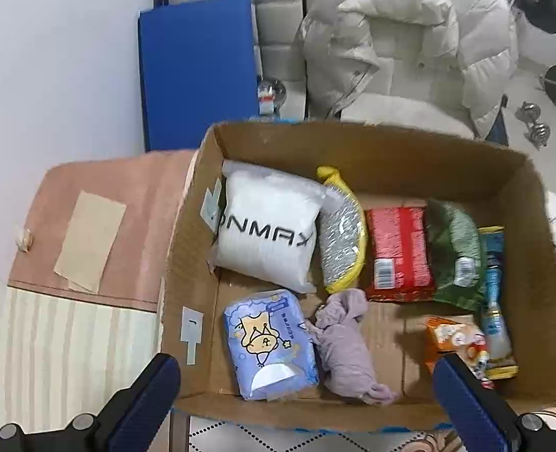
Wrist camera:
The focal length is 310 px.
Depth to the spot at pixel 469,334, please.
about 22.9 cm
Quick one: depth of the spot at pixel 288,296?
about 27.1 cm
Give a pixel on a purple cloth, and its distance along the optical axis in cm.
349,352, 24.2 cm
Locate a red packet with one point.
400,250
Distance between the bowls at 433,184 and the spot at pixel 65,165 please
I don't see the bowls anywhere in the frame.
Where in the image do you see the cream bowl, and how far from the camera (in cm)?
This image doesn't seem to have a cream bowl in it.
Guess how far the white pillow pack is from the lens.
about 27.2 cm
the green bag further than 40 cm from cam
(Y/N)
N
